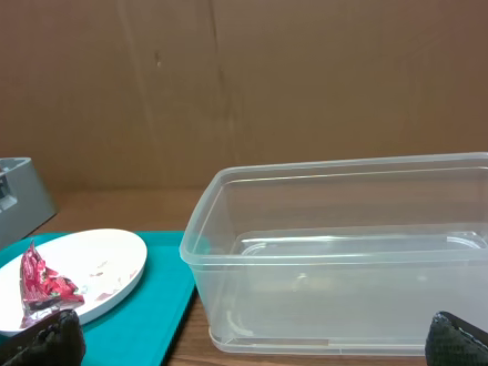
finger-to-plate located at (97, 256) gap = 0.427 meters
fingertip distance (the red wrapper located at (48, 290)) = 0.372 meters
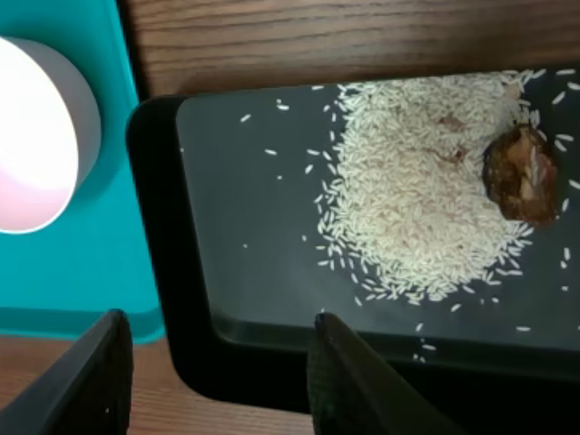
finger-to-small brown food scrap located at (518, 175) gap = 0.188 meters
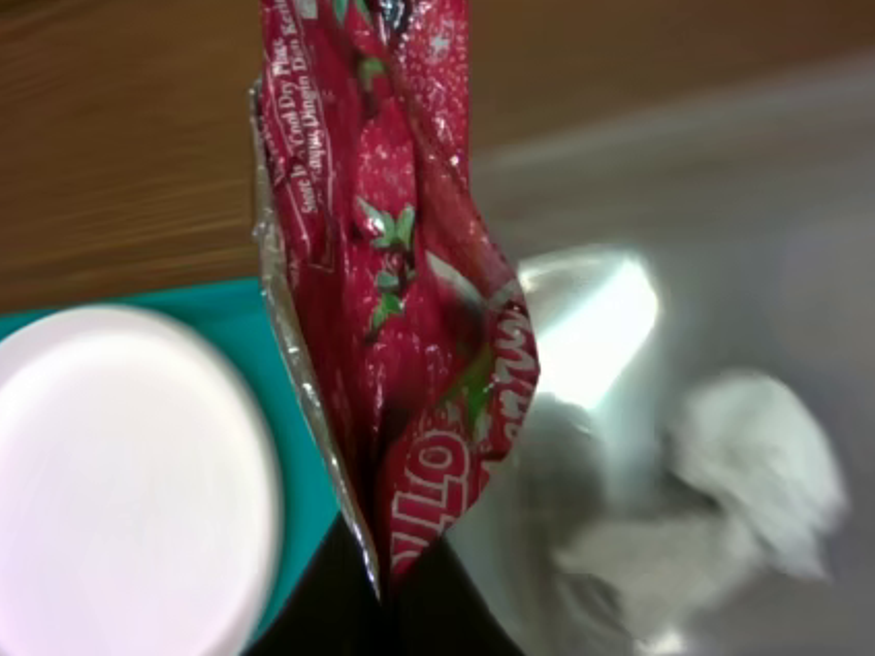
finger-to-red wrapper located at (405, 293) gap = 0.034 meters
